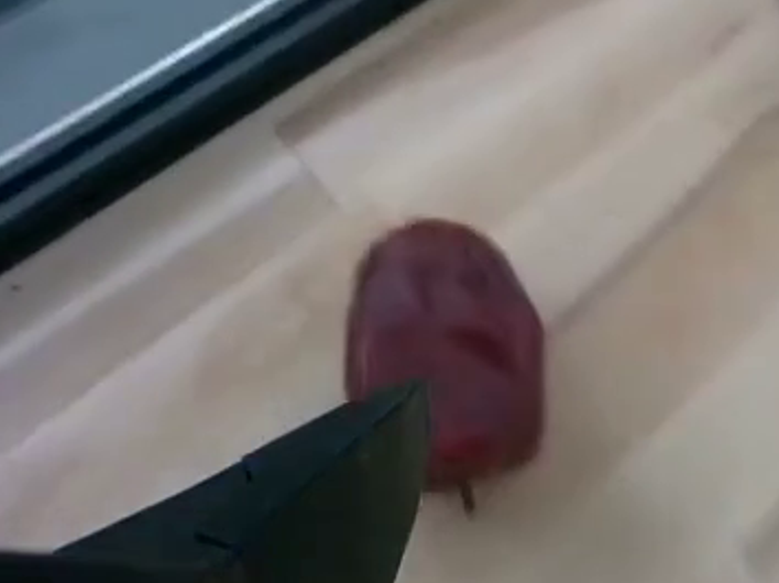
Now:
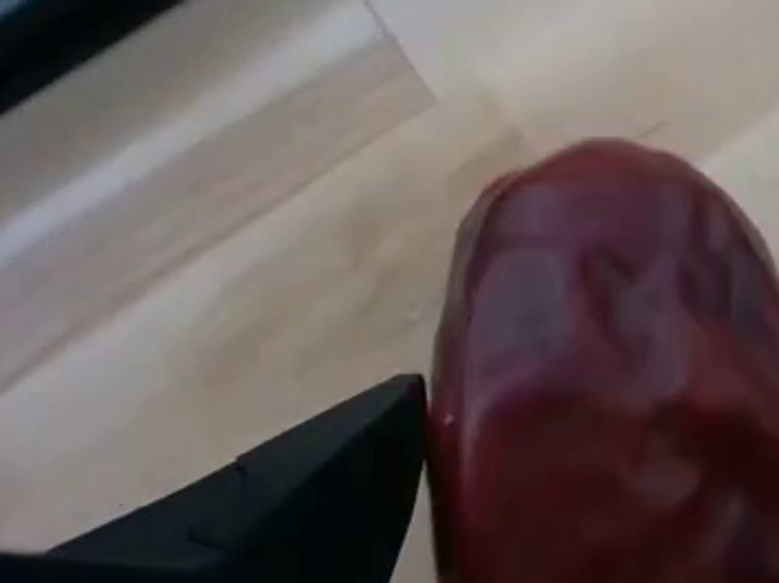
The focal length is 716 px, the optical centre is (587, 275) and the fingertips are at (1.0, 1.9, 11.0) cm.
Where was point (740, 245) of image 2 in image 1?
[490, 260]
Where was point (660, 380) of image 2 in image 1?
[451, 319]
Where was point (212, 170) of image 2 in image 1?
[203, 257]
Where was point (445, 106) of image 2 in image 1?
[345, 211]
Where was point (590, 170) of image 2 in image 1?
[415, 233]
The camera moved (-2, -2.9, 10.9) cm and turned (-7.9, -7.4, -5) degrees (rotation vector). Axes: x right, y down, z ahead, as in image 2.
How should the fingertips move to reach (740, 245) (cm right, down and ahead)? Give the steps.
Match in image 1: (490, 260)
Lens distortion: small
With the camera's turn undone = (490, 260) rotated by (7.9, 7.4, 5) degrees = (588, 156)
Parallax in x = 588 - 740 = -152 px
Pixels from centre = 588 - 587 = 1 px
Depth = (focal length · move right - pixels from centre · move ahead) / parallax = (716 · (-2) - 1 · 10.9) / (-152) = (-1432 - 10.9) / (-152) = -1442.9 / (-152) = 9.5 cm
Right of the camera = (x - centre x) · depth / focal length = (740 - 587) · 9.5 / 716 = 2.0 cm
Down from the camera = (y - centre y) · depth / focal length = (245 - 275) · 9.5 / 716 = -0.4 cm
From the fingertips = (right, down, depth) - fingertips = (2.0, -0.4, 9.5) - (1.0, 1.9, 11.0) = (1.0, -2.3, -1.5) cm
Is that point where the fingertips would close? no
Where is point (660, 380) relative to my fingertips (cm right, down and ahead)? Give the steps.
Match in image 1: (451, 319)
Lens distortion: small
With the camera's turn undone = (451, 319) rotated by (7.9, 7.4, 5) degrees = (546, 212)
Parallax in y = 212 - 380 = -168 px
Pixels from centre = 212 - 275 = -63 px
Depth = (focal length · move down - pixels from centre · move ahead) / parallax = (716 · (-2.9) - (-63) · 10.9) / (-168) = (-2076.4 - (-686.7)) / (-168) = -1389.7 / (-168) = 8.3 cm
Right of the camera = (x - centre x) · depth / focal length = (660 - 587) · 8.3 / 716 = 0.8 cm
Down from the camera = (y - centre y) · depth / focal length = (380 - 275) · 8.3 / 716 = 1.2 cm
From the fingertips = (right, down, depth) - fingertips = (0.8, 1.2, 8.3) - (1.0, 1.9, 11.0) = (-0.2, -0.7, -2.7) cm
Is that point where the fingertips would close? maybe
